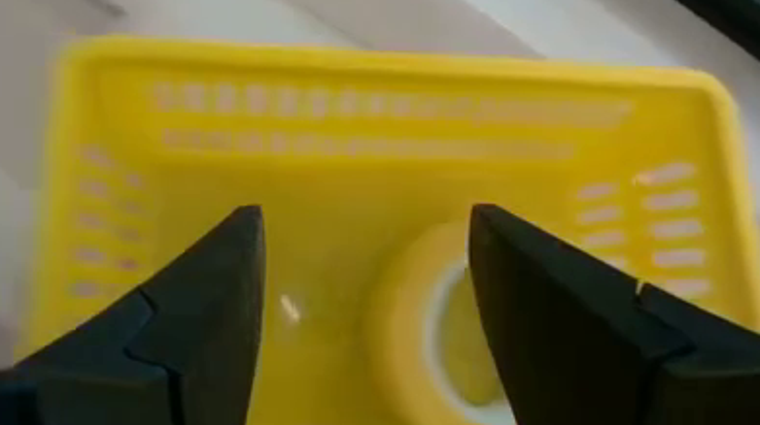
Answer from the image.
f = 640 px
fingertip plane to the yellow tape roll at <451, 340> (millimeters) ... 44
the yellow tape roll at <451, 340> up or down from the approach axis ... down
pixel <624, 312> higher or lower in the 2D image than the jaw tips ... lower
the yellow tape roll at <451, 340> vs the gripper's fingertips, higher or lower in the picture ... lower
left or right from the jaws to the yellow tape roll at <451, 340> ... right
